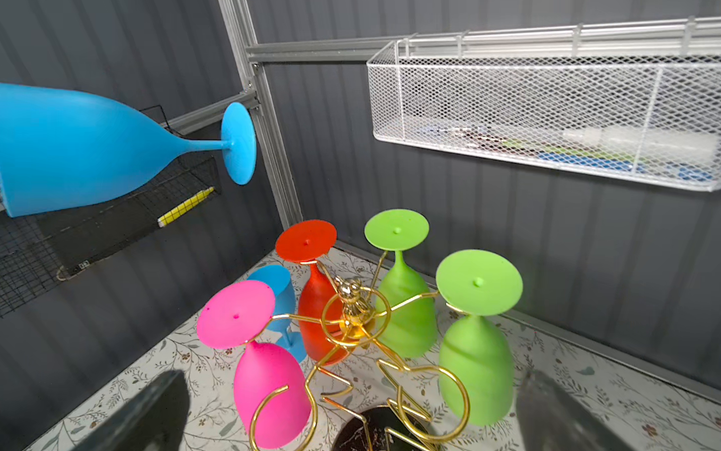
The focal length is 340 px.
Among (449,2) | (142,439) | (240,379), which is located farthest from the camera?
(449,2)

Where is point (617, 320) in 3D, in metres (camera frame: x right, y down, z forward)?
(0.418, 0.142, 0.580)

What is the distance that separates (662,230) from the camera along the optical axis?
468mm

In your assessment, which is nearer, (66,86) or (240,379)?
(240,379)

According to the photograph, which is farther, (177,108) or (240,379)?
(177,108)

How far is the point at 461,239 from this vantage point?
69.6 cm

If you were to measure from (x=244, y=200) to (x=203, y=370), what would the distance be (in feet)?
1.283

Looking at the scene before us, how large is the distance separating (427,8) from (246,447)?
0.689 meters

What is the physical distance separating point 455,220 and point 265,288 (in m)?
0.437

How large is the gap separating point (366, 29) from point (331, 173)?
0.343 metres

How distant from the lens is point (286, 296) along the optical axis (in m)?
0.578

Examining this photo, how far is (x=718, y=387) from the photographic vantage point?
0.536 m

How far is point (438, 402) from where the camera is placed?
561 millimetres

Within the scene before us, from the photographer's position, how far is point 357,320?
32.5cm

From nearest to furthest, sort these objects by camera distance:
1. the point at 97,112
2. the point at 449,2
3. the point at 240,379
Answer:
the point at 97,112
the point at 240,379
the point at 449,2

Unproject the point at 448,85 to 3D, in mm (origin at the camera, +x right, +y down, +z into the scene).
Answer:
(111, -170, 427)

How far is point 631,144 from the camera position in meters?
0.356

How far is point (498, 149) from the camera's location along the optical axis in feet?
1.361

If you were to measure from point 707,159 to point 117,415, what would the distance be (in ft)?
1.493

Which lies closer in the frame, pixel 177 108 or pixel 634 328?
pixel 634 328

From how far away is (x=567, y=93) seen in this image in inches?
14.37

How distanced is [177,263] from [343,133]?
478 millimetres

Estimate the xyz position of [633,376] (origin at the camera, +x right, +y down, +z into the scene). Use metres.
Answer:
(0.415, 0.212, 0.548)
